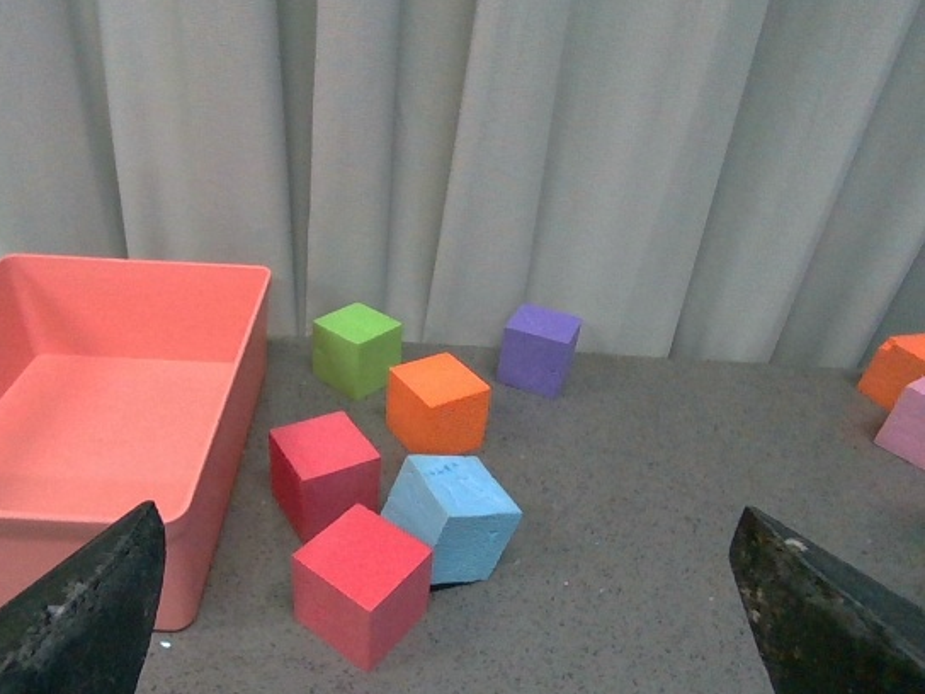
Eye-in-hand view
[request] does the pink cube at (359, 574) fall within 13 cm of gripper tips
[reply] no
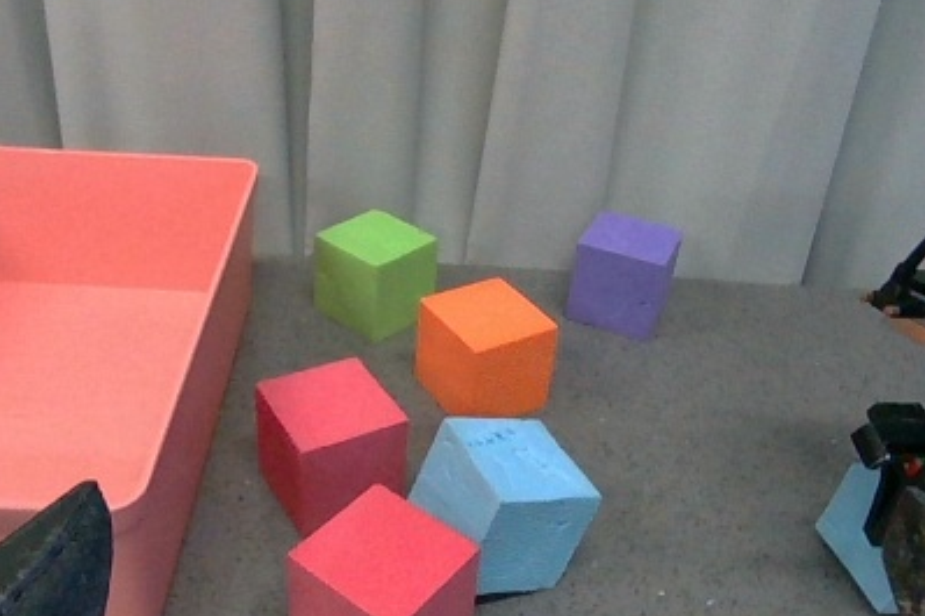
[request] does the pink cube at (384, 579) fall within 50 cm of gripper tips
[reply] yes
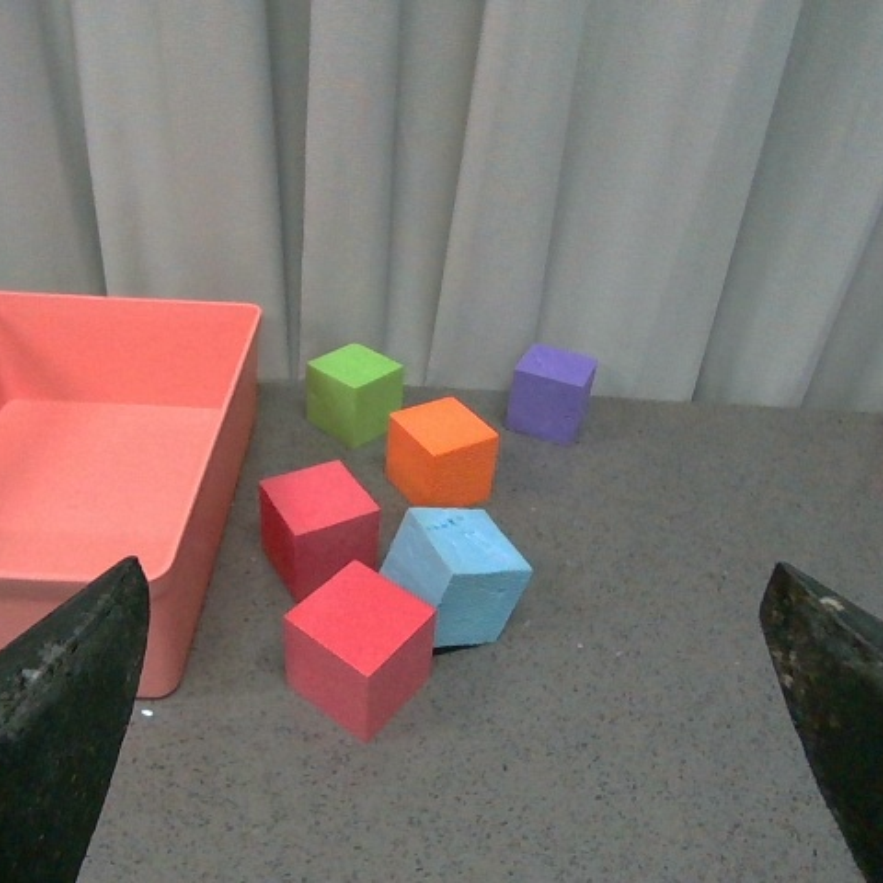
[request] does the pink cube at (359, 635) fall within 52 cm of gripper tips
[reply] yes
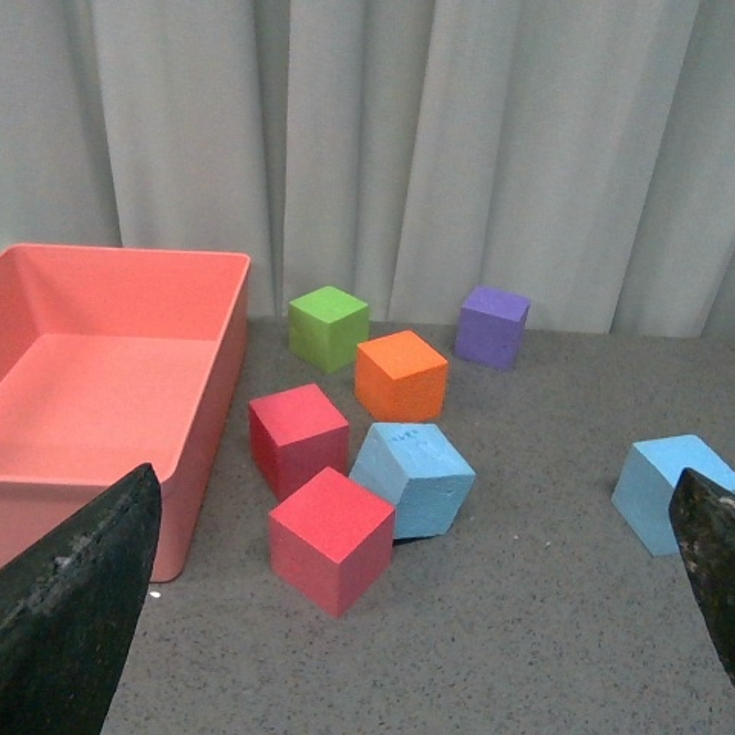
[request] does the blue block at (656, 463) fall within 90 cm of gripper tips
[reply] yes
